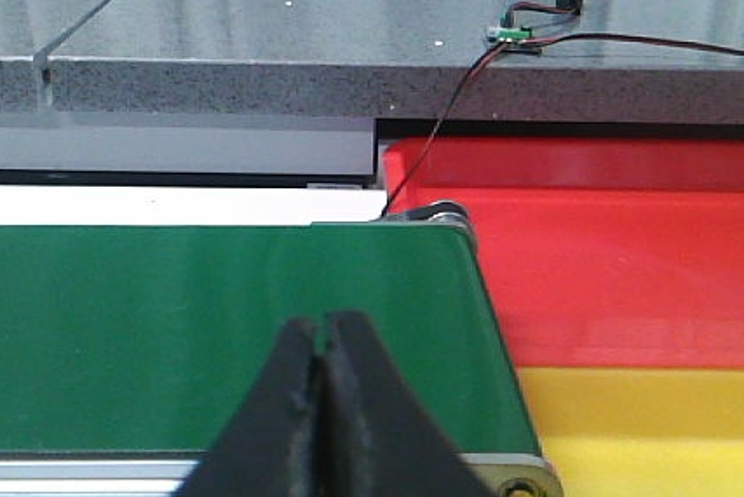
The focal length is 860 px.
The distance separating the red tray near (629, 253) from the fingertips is 445 mm.
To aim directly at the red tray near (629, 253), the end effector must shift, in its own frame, down.
